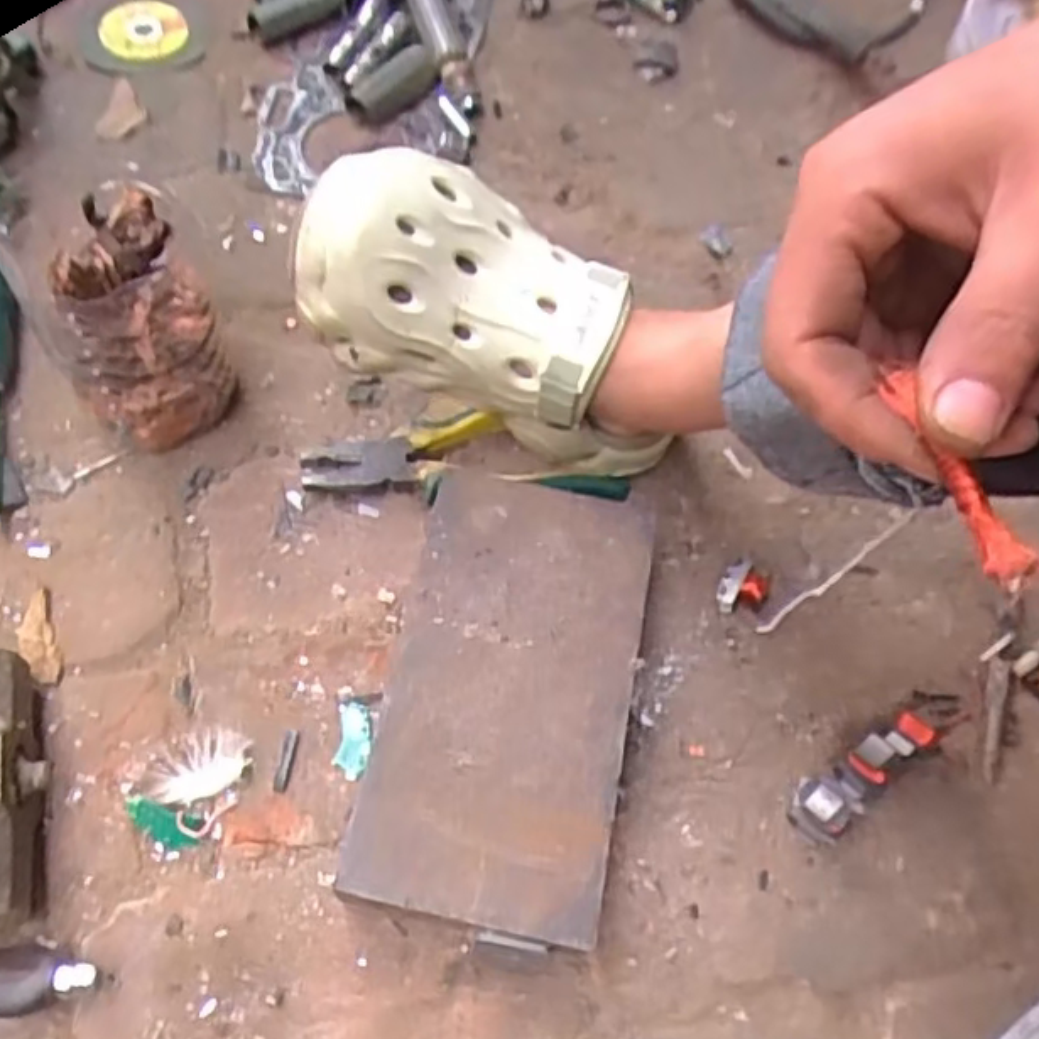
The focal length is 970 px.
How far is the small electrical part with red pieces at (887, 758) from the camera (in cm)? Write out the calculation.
Edge pixels: (799, 829), (950, 694)
Actual size ≈ 10.6 cm
Size in pixels = √((950 − 799)² + (829 − 694)²) = 203 px
Distance = focal length × actual size ÷ size in pixels = 970 × 10.6 ÷ 203 = 50.7 cm
